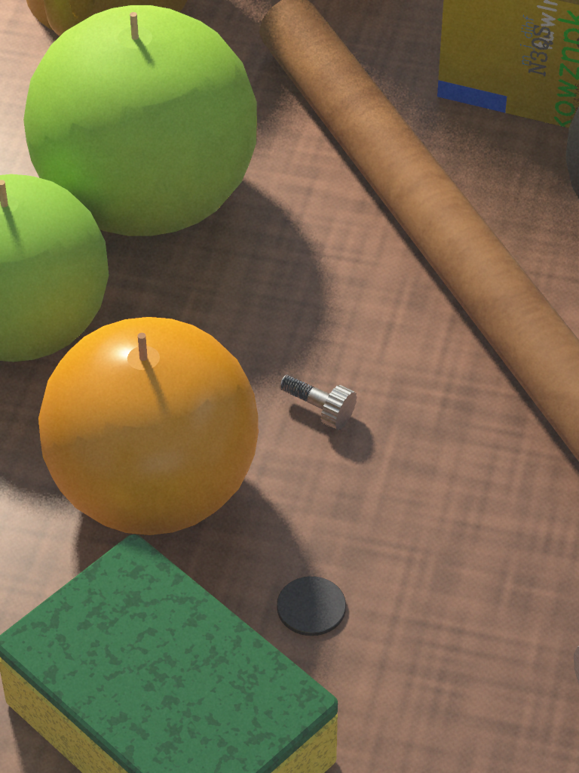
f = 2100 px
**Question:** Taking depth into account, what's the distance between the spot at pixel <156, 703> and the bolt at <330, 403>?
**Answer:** 14.3 cm

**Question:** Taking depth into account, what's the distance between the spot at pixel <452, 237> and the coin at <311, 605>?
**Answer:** 15.3 cm

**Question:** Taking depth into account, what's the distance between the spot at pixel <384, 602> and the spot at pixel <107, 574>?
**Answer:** 9.3 cm

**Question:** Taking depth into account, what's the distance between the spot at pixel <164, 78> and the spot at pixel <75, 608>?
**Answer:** 19.9 cm

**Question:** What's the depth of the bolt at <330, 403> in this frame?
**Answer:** 70.7 cm

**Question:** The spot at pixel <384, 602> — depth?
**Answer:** 66.9 cm

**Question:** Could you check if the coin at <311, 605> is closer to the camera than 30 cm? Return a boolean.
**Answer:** False

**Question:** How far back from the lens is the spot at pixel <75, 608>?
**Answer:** 62.7 cm

